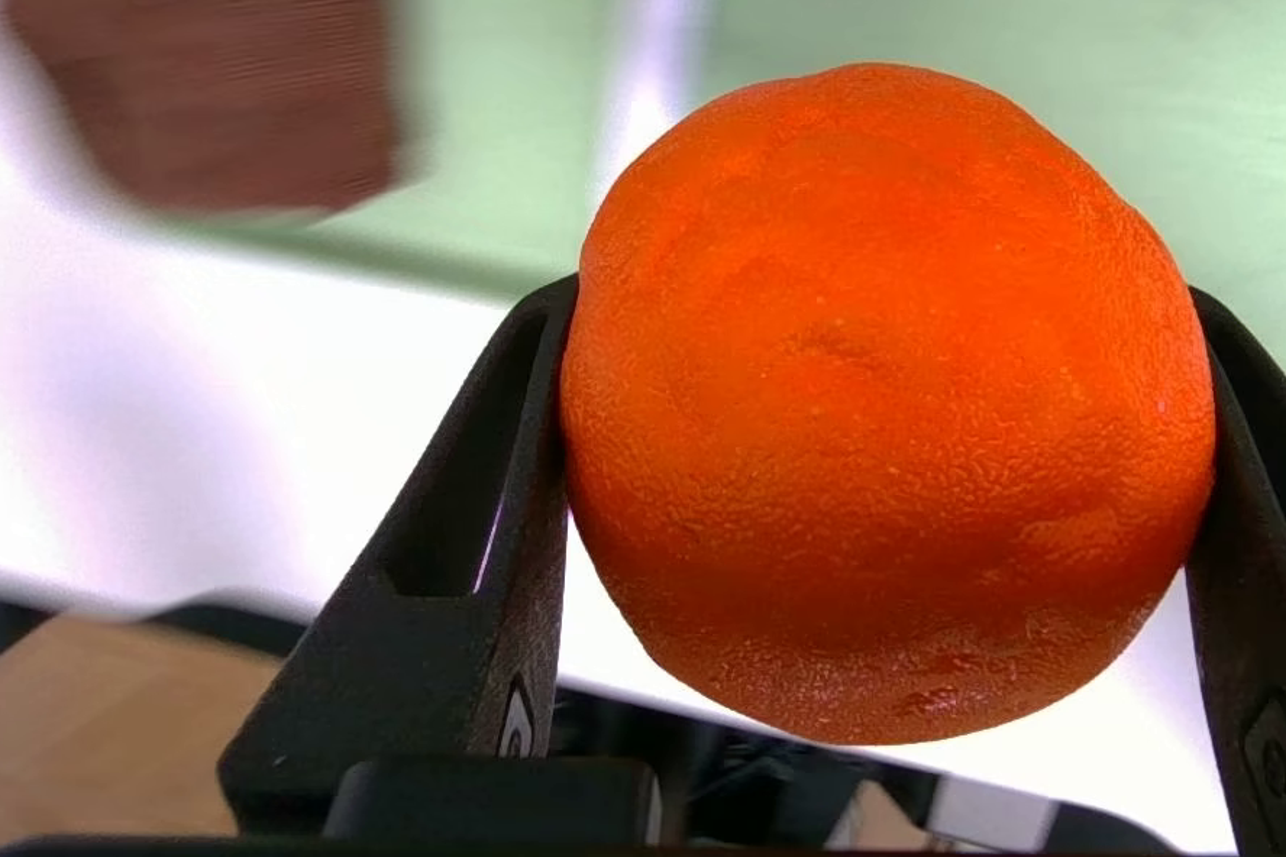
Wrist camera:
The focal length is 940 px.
Prompt: is the orange fruit seen at (889, 393) thinner than 4 centimeters across
A: No B: Yes
Response: A

